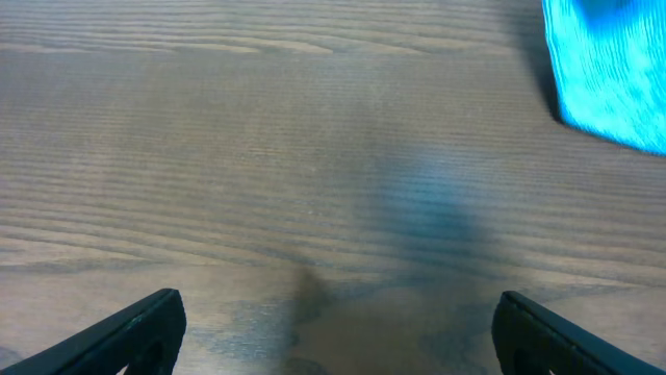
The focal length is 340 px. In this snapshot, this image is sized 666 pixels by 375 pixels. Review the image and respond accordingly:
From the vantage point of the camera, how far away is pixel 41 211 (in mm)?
215

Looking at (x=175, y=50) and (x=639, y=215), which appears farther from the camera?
(x=175, y=50)

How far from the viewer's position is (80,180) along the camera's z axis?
226 mm

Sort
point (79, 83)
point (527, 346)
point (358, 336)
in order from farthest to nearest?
point (79, 83), point (358, 336), point (527, 346)

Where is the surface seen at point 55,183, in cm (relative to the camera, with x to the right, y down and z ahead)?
(-18.9, -0.3, 22.5)

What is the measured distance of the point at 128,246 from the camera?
20.1 centimetres

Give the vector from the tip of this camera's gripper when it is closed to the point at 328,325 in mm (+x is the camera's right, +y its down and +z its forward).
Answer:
(-3, 37, 78)

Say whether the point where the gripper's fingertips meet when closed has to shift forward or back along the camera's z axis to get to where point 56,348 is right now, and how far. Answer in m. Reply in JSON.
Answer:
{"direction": "back", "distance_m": 0.034}

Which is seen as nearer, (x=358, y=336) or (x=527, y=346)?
(x=527, y=346)

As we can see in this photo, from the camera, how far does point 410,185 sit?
211 mm

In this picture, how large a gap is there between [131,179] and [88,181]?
0.097 feet

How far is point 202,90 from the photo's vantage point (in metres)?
0.26

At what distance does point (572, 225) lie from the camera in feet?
0.64

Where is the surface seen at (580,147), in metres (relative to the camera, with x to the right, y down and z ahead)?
(0.160, -0.027, 0.220)

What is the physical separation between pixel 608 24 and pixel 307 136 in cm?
19.2

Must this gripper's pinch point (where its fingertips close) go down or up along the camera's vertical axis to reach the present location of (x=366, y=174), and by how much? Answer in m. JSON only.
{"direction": "up", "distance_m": 0.042}

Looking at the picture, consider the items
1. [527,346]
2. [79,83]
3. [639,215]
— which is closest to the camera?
[527,346]

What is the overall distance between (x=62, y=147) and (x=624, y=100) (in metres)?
0.38

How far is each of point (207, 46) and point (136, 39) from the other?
6.8cm

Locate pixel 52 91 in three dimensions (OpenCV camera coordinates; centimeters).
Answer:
(-22.9, -7.8, 27.0)

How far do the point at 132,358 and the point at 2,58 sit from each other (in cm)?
36.0

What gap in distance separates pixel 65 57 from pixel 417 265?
0.34 meters

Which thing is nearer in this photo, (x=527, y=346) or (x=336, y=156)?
(x=527, y=346)

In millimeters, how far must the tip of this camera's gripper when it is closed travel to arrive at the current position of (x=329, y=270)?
93

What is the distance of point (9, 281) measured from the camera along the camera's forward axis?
0.634 ft

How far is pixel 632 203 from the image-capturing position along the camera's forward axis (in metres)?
0.20

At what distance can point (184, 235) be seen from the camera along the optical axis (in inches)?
7.96
